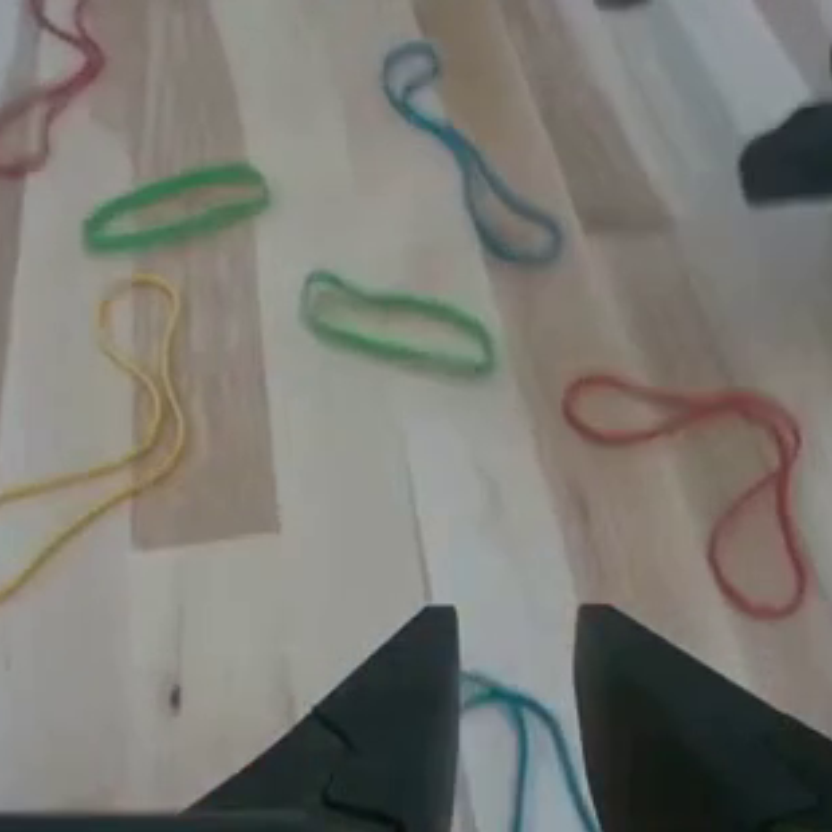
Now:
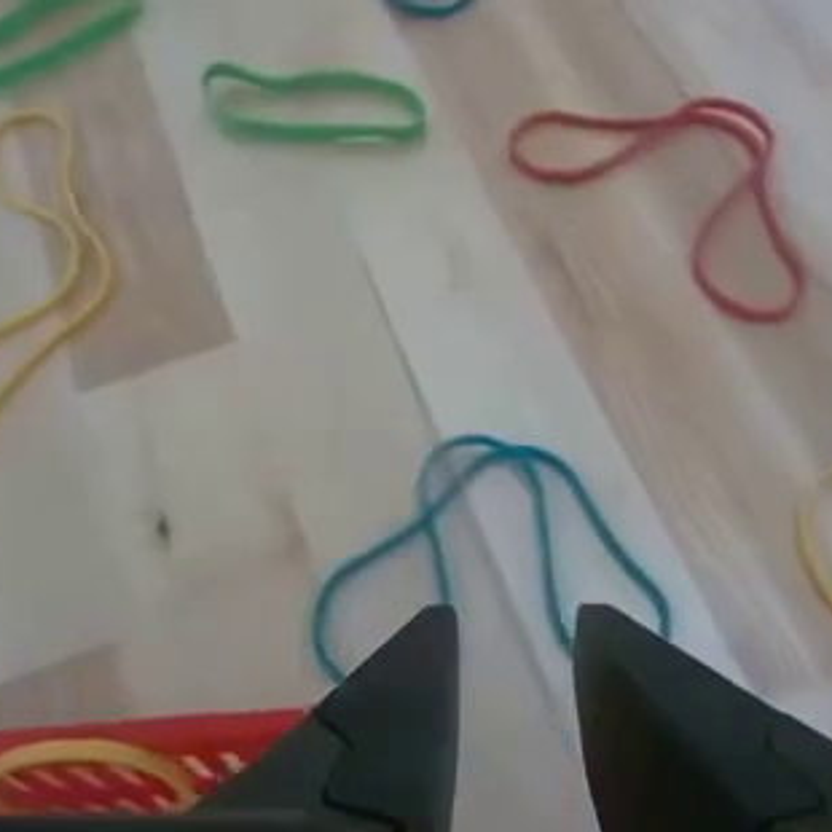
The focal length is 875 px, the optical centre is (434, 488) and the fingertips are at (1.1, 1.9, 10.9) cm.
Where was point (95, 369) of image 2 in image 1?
[151, 530]
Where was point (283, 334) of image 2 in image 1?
[323, 534]
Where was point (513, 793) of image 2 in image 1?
out of view
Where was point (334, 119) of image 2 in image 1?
[412, 341]
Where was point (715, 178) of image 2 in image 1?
[743, 469]
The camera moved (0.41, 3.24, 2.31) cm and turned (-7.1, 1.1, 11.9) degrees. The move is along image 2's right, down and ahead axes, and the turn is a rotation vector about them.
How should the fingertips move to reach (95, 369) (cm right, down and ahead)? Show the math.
In image 1: (151, 530)
Lens distortion: small
Corrected for the turn = (151, 530) rotated by (7.1, -1.1, -11.9) degrees = (137, 482)
Parallax in y = 482 − 369 = 113 px
Pixels from centre = 482 − 488 = -6 px
Depth = (focal length × move down − pixels from centre × move ahead) ÷ parallax = (875 × 3.24 − (-6) × 2.31) ÷ 113 = (2835 − (-13.86)) ÷ 113 = 2848.86 ÷ 113 = 25.2 cm
Right of the camera = (x − centre x) × depth ÷ focal length = (95 − 434) × 25.2 ÷ 875 = -9.8 cm
Down from the camera = (y − centre y) × depth ÷ focal length = (369 − 488) × 25.2 ÷ 875 = -3.4 cm
From the fingertips = (right, down, depth) − fingertips = (-9.8, -3.4, 25.2) − (1.1, 1.9, 10.9) = (-10.9, -5.3, 14.3) cm
If I closed now, would that point be between the fingertips? no
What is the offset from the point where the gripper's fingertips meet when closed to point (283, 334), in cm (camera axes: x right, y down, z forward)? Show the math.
In image 1: (323, 534)
Lens distortion: small
Corrected for the turn = (323, 534) rotated by (7.1, -1.1, -11.9) degrees = (307, 450)
Parallax in y = 450 − 334 = 116 px
Pixels from centre = 450 − 488 = -38 px
Depth = (focal length × move down − pixels from centre × move ahead) ÷ parallax = (875 × 3.24 − (-38) × 2.31) ÷ 116 = (2835 − (-87.78)) ÷ 116 = 2922.78 ÷ 116 = 25.2 cm
Right of the camera = (x − centre x) × depth ÷ focal length = (283 − 434) × 25.2 ÷ 875 = -4.3 cm
Down from the camera = (y − centre y) × depth ÷ focal length = (334 − 488) × 25.2 ÷ 875 = -4.4 cm
From the fingertips = (right, down, depth) − fingertips = (-4.3, -4.4, 25.2) − (1.1, 1.9, 10.9) = (-5.4, -6.3, 14.3) cm
If I closed now, would that point be between the fingertips? no
